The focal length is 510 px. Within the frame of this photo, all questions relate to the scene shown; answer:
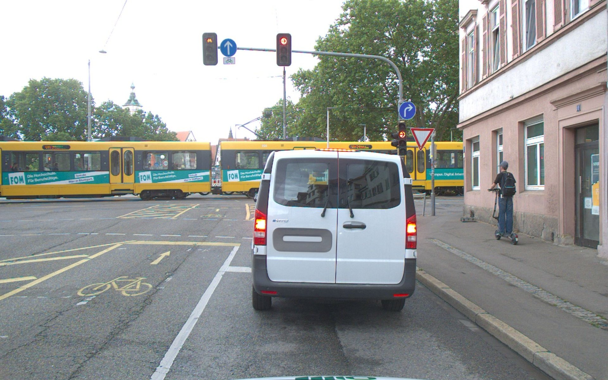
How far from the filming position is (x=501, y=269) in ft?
29.4

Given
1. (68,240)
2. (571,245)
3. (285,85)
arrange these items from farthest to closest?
(285,85)
(68,240)
(571,245)

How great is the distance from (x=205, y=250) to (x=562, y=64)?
29.1ft

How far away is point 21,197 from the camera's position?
29.7m

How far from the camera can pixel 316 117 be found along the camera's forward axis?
4850 centimetres

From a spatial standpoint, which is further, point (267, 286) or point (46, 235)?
point (46, 235)

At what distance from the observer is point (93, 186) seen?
99.5 ft

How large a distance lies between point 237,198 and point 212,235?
20424 mm

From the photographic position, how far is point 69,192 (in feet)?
98.7

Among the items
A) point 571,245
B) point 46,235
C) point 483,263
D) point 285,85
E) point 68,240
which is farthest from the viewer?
point 285,85

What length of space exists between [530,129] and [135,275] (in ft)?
36.0

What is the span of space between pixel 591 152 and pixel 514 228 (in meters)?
2.32

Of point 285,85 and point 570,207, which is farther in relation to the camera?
point 285,85

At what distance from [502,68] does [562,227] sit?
5.52 metres

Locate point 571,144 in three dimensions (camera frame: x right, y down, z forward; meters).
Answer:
(5.84, -0.89, 11.40)

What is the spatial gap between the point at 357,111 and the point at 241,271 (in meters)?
34.8

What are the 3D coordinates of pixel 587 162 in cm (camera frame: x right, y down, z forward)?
(623, -53, 1145)

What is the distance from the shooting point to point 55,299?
6536mm

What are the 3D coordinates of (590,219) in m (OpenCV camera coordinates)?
(6.33, 0.69, 11.50)

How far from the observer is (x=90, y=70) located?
4557cm

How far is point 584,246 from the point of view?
1110 centimetres

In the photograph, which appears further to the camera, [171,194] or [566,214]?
[171,194]

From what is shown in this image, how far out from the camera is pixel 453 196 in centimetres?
3248
